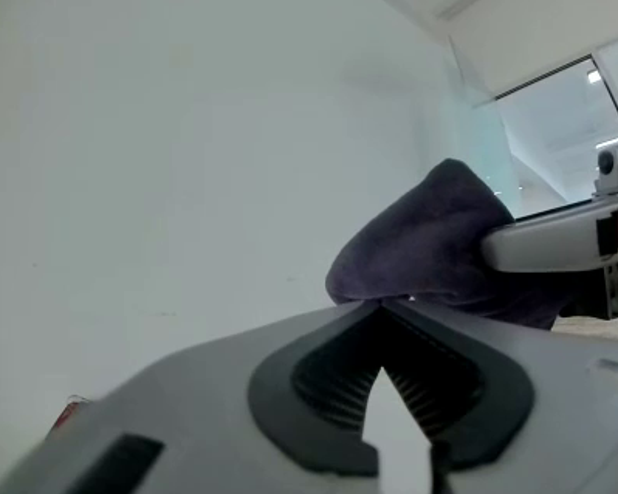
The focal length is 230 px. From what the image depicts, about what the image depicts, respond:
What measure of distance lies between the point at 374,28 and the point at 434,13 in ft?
3.70

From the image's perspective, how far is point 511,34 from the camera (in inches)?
33.00

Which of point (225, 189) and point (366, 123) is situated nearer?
point (225, 189)

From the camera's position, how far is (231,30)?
1.795 ft

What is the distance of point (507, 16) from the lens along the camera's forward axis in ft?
2.50

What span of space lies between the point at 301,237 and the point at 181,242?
277 mm

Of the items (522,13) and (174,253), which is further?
(522,13)

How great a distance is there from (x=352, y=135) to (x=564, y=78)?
210.2cm

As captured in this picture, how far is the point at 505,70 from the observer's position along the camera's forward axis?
1.07m

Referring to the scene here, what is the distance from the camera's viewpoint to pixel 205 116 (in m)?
0.53

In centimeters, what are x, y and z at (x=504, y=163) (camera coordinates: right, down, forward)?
(142.0, -56.4, 124.9)

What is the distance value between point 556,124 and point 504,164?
111.0 cm

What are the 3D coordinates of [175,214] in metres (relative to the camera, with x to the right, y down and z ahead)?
(-0.290, -0.059, 0.497)

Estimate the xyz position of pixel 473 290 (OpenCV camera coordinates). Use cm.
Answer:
(10.0, 3.2, 12.6)

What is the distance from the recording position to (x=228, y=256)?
0.54 metres

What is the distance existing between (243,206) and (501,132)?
201.1 cm

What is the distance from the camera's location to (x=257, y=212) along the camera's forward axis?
57.5 cm

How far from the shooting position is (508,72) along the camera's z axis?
3.483 feet

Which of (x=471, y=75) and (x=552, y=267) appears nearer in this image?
(x=552, y=267)

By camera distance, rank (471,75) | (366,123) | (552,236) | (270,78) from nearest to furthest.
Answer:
(552,236)
(270,78)
(366,123)
(471,75)

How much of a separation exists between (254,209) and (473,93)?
174.3 cm

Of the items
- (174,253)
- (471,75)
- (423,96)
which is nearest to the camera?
(174,253)

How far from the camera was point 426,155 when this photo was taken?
2.864 ft
